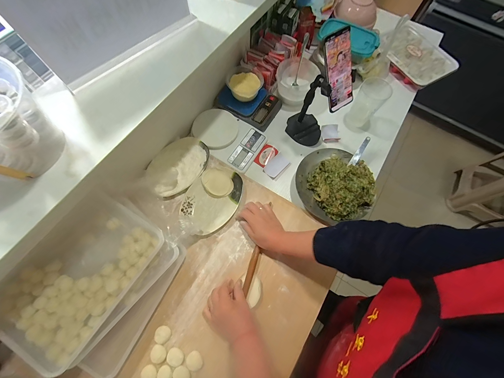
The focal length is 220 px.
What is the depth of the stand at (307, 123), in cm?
62.8
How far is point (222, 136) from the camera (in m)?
0.67
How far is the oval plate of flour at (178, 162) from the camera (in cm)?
62.1
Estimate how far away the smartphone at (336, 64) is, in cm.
49.8
